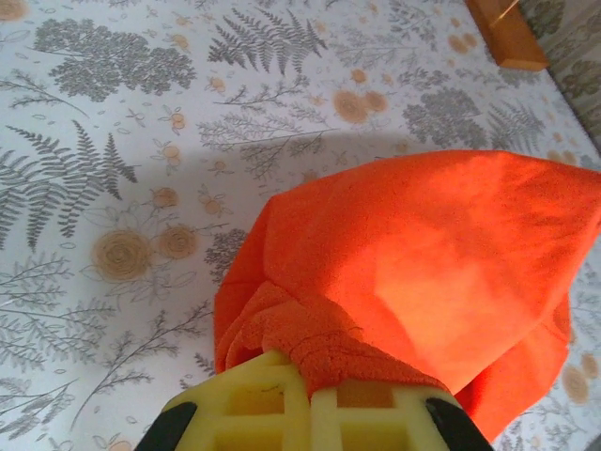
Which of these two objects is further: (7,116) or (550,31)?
(550,31)

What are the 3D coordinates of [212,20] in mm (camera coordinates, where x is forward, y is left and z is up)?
(392, 98, 222)

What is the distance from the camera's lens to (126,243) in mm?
275

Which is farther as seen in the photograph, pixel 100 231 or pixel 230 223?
pixel 230 223

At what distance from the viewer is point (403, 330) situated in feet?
0.650

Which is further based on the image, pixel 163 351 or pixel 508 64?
pixel 508 64

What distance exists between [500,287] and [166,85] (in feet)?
1.074

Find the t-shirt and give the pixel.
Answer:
[423,255]

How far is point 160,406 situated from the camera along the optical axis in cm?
24.5

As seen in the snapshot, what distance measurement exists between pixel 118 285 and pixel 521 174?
0.322 m

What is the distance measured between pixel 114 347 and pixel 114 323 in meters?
0.016

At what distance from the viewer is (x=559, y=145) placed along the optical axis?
582mm

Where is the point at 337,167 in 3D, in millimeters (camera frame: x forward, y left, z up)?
(383, -35, 61)

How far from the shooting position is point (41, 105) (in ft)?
0.945

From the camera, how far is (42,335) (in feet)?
0.770

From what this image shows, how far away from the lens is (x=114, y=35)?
13.27 inches

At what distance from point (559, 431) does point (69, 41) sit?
0.598 metres

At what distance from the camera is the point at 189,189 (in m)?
0.311
